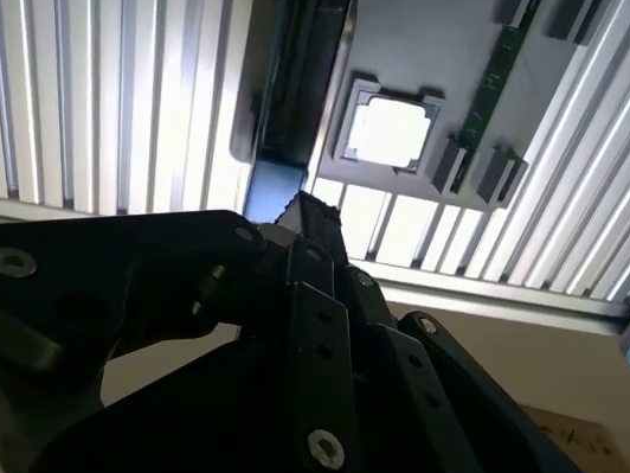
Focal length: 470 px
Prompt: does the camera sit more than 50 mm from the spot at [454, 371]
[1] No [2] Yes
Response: [2] Yes

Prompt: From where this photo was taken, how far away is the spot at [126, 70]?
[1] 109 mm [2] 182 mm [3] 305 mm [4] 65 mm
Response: [3] 305 mm

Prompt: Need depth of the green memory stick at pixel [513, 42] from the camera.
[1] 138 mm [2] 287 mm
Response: [2] 287 mm

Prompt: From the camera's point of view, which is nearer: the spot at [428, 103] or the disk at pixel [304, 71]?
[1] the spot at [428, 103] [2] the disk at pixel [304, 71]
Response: [2] the disk at pixel [304, 71]

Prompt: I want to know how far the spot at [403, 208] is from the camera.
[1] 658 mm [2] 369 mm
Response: [2] 369 mm

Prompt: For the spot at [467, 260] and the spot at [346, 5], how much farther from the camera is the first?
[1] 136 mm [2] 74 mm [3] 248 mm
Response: [3] 248 mm

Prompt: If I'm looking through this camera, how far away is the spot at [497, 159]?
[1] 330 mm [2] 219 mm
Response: [1] 330 mm

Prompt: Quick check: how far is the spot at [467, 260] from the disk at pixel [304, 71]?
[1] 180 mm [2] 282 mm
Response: [2] 282 mm

